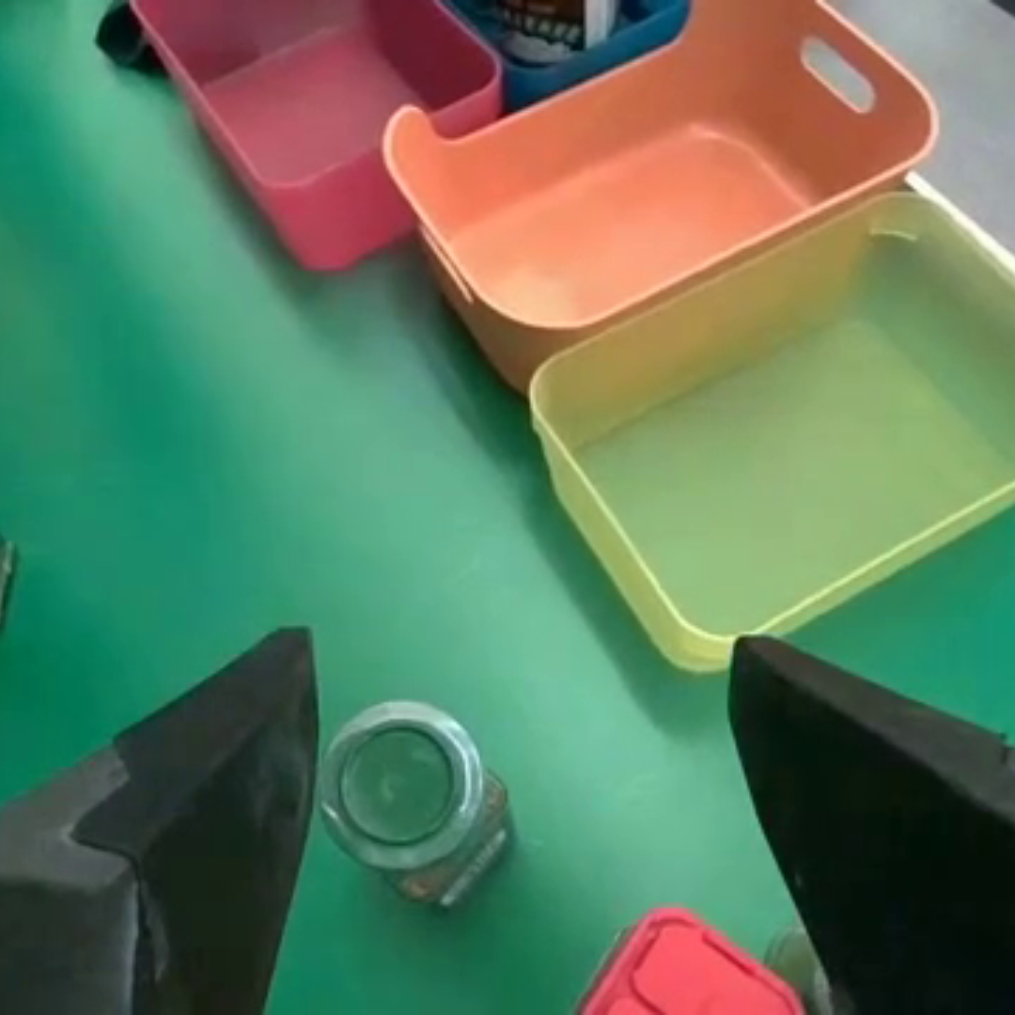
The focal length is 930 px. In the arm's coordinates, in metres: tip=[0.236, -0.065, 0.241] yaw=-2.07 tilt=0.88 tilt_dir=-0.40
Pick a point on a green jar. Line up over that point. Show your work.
Green jar: pixel (413, 799)
Spot straight below the gripper: (555, 911)
Error right in the picture ≈ -0.035 m
Error up in the picture ≈ 0.015 m
Picture right, in the arm's axes = (cos(yaw), sin(yaw)) = (cos(-2.07), sin(-2.07)) = (-0.479, -0.878)
Picture up, in the arm's axes = (-sin(yaw), cos(yaw)) = (0.878, -0.479)
Move = error right · picture right + error up · picture up = -0.035 · (-0.479, -0.878) + 0.015 · (0.878, -0.479) = (0.030, 0.024) m
New position = tip + move = (0.236, -0.065) + (0.030, 0.024) = (0.266, -0.041) m
Length of the move = √(0.030² + 0.024²) = 0.038 m
Lined up already (within 0.02 m)? 0.038 ≥ 0.02, so no
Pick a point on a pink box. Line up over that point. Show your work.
Pink box: pixel (678, 968)
Spot straight below the gripper: (555, 911)
Error right in the picture ≈ 0.032 m
Error up in the picture ≈ -0.023 m
Picture right, in the arm's axes = (cos(yaw), sin(yaw)) = (cos(-2.07), sin(-2.07)) = (-0.479, -0.878)
Picture up, in the arm's axes = (-sin(yaw), cos(yaw)) = (0.878, -0.479)
Move = error right · picture right + error up · picture up = 0.032 · (-0.479, -0.878) + (-0.023) · (0.878, -0.479) = (-0.036, -0.017) m
New position = tip + move = (0.236, -0.065) + (-0.036, -0.017) = (0.200, -0.082) m
Length of the move = √((-0.036)² + (-0.017)²) = 0.040 m
Lined up already (within 0.02 m)? 0.040 ≥ 0.02, so no
